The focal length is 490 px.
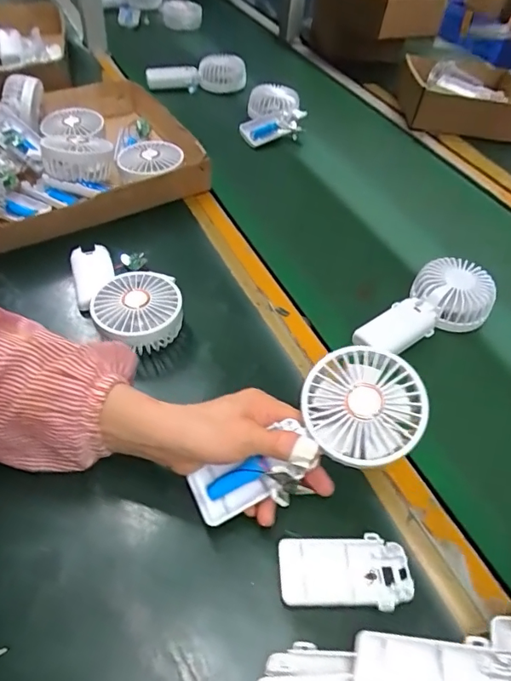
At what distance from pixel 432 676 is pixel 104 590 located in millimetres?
225

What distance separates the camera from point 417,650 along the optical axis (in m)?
0.30

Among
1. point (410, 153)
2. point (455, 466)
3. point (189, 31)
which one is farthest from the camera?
point (189, 31)

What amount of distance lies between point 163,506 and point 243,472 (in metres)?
0.08

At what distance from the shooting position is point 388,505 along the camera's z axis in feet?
1.30

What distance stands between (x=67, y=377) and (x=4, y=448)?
0.08m

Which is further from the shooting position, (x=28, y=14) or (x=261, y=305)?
(x=28, y=14)

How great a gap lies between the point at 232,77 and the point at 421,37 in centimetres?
49.6

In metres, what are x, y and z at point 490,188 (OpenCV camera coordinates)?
(0.372, -0.240, 0.775)

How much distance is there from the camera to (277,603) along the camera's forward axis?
347mm

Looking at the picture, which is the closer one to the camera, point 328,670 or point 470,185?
point 328,670

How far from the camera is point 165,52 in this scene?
1.14m

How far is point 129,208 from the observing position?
0.63 meters

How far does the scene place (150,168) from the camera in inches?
25.72

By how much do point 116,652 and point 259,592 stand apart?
0.10 meters

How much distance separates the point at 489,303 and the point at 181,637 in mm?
448

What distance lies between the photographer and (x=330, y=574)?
0.36 meters

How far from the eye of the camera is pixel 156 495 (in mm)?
402

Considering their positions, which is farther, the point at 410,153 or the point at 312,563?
the point at 410,153

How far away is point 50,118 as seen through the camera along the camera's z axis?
72.0 centimetres

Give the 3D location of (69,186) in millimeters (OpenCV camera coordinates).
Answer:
(-242, -200, 638)

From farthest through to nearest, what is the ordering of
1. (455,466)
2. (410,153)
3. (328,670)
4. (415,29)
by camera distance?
1. (415,29)
2. (410,153)
3. (455,466)
4. (328,670)

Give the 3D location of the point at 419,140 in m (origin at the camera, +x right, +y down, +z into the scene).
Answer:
(0.299, -0.364, 0.896)
